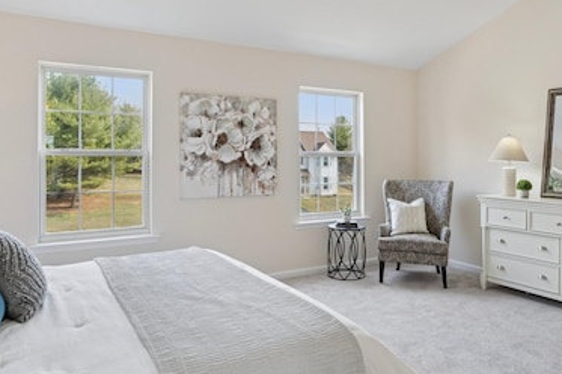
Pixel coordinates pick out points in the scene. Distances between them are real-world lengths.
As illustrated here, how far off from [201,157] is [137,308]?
2.46 metres

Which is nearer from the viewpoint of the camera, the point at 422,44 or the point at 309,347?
the point at 309,347

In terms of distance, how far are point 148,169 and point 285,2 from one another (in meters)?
1.89

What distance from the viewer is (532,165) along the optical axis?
431 centimetres

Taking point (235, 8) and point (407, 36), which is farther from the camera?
point (407, 36)

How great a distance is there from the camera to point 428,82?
17.6ft

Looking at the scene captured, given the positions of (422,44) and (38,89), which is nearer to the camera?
(38,89)

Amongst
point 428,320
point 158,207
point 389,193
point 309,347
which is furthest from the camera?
point 389,193

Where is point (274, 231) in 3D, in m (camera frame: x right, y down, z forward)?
(-0.04, 0.44, 4.72)

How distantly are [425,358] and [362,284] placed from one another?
5.32ft

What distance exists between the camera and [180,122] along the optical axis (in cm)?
420

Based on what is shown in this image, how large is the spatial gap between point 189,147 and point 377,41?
2223 millimetres

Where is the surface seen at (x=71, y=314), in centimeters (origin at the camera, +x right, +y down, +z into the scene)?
(-84, 51, 198)

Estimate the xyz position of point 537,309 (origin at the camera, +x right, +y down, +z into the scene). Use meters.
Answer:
(2.13, 1.01, 3.71)

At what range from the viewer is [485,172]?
4765mm

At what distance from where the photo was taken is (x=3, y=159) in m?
3.63

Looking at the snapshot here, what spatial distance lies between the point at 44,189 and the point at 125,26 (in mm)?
1479

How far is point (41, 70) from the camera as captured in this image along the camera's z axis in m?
3.77

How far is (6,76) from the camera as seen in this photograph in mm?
3591

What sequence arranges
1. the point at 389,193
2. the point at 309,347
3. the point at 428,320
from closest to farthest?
the point at 309,347 → the point at 428,320 → the point at 389,193

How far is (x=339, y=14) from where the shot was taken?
4.09 m

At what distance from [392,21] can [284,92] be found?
1.29 meters

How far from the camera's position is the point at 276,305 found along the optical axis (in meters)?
1.93
